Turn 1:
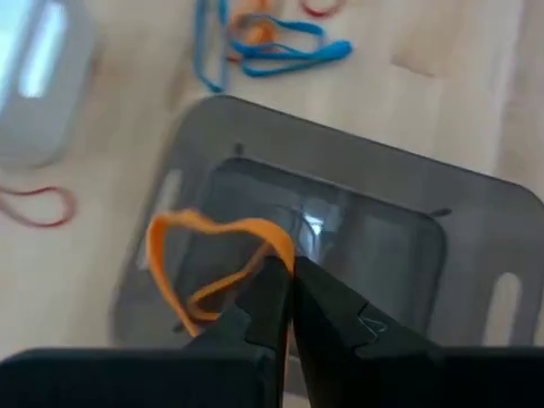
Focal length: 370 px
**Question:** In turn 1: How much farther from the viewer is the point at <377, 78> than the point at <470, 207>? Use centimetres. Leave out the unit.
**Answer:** 5.5

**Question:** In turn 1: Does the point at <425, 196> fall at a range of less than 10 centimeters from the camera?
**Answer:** no

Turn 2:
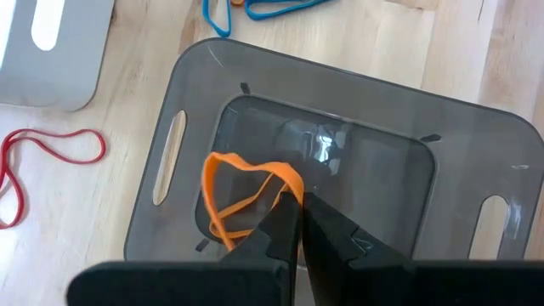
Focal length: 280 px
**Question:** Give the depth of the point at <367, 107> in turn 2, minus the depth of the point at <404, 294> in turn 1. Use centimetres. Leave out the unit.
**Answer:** -6.9

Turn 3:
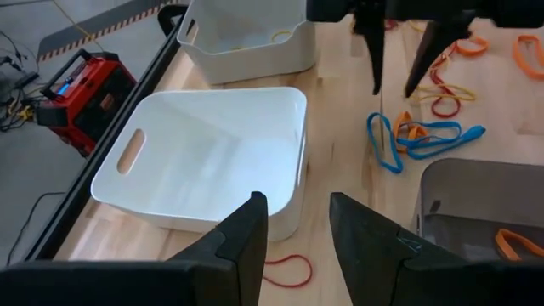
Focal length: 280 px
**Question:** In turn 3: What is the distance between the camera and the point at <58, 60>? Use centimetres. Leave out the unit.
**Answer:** 253.0

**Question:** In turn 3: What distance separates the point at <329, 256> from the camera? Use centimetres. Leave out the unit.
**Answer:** 25.7

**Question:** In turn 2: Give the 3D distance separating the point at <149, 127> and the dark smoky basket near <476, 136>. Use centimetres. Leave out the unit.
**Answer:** 23.3

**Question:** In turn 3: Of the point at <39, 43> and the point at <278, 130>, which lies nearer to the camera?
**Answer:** point at <278, 130>

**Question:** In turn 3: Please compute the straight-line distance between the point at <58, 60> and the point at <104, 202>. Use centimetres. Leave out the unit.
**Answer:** 308.4

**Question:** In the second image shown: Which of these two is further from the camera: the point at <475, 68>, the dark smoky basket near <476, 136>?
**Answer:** point at <475, 68>

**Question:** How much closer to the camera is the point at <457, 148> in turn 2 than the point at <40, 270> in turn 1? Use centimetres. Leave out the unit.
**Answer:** 3.4

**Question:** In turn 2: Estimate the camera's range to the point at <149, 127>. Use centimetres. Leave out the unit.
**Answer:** 22.3

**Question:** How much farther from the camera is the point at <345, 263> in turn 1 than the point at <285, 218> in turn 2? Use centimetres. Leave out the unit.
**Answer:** 17.6

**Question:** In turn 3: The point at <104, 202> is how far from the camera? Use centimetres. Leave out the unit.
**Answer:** 24.6

